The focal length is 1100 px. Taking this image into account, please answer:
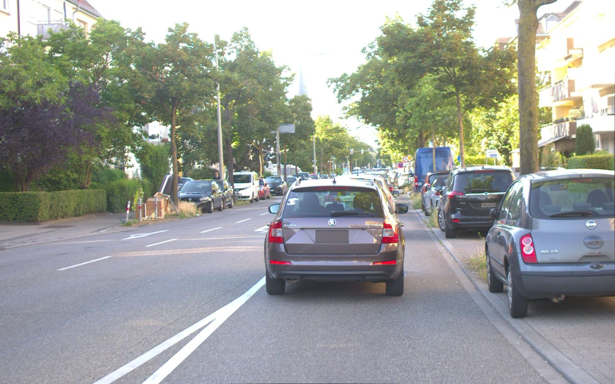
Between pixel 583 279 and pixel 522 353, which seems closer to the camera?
pixel 522 353

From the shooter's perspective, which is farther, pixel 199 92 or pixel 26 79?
pixel 199 92

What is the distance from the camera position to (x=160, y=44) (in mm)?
45211

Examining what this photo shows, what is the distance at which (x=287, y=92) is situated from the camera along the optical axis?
7408 cm

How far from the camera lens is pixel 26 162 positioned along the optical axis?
125ft

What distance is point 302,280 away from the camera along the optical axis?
1263cm

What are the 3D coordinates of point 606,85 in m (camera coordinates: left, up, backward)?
(-17.67, 5.98, -64.33)

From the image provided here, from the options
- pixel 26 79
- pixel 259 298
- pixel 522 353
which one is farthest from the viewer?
pixel 26 79

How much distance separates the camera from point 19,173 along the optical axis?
1822 inches

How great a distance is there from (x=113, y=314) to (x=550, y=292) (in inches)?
184

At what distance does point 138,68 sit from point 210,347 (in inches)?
1381

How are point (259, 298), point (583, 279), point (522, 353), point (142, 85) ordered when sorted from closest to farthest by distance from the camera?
point (522, 353), point (583, 279), point (259, 298), point (142, 85)

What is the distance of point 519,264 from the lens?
36.7 feet

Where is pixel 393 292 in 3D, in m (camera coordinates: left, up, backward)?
(-1.08, -1.27, -13.42)

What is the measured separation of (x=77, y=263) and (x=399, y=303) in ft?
28.6

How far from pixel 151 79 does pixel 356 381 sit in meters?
36.3

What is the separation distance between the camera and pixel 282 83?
215ft

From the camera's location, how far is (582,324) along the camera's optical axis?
36.3 feet

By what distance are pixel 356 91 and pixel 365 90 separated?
1824 millimetres

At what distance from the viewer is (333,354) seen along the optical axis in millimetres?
9486

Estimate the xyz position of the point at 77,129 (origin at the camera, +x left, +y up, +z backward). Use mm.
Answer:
(7846, 1993, -37720)

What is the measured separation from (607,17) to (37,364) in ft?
191

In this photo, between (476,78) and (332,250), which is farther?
(476,78)
